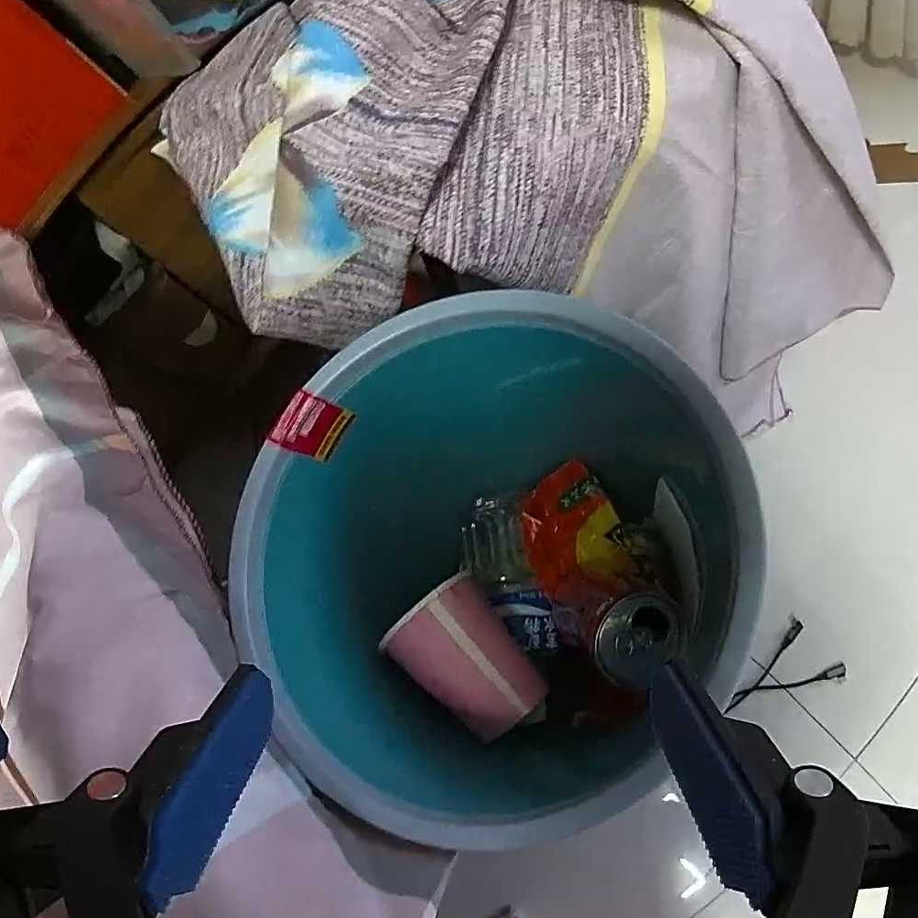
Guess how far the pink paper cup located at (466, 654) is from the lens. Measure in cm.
30.3 centimeters.
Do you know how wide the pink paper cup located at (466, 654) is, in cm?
5.6 centimeters.
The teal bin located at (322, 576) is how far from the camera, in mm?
307 millimeters.
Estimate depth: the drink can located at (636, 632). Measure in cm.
28.4 centimeters.
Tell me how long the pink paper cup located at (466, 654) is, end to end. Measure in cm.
8.8 centimeters.
